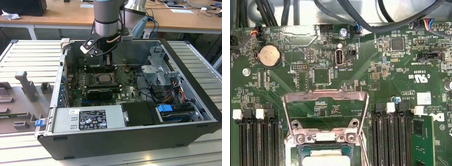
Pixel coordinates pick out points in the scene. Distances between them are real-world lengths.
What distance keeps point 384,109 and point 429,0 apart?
5.04 inches

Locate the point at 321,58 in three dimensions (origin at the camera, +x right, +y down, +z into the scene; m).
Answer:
(-0.019, -0.023, 0.214)

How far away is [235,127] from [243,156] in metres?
0.028

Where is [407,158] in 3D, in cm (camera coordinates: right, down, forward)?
(6.0, 6.9, 20.9)

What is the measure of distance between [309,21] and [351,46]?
53 millimetres

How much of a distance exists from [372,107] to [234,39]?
14.4 centimetres

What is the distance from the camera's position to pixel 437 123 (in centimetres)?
21.9

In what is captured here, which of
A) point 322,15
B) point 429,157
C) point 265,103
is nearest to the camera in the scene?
point 429,157

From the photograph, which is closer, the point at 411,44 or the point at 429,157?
the point at 429,157

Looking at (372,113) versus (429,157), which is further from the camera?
(372,113)

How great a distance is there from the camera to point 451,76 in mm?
224

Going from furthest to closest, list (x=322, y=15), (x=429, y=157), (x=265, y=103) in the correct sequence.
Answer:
1. (x=322, y=15)
2. (x=265, y=103)
3. (x=429, y=157)

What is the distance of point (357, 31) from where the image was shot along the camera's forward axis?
0.205 metres

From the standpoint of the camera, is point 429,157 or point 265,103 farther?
point 265,103

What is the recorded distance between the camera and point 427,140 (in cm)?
18.7

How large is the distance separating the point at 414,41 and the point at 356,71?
63 mm

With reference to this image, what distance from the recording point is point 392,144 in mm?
211

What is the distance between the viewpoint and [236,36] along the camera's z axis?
20.6 centimetres

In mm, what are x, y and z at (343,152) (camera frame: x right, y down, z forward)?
(2, 63, 202)

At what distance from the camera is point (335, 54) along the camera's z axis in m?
0.205

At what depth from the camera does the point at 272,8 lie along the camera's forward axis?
232mm

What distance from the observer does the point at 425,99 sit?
0.720ft

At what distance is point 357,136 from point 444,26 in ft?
0.444
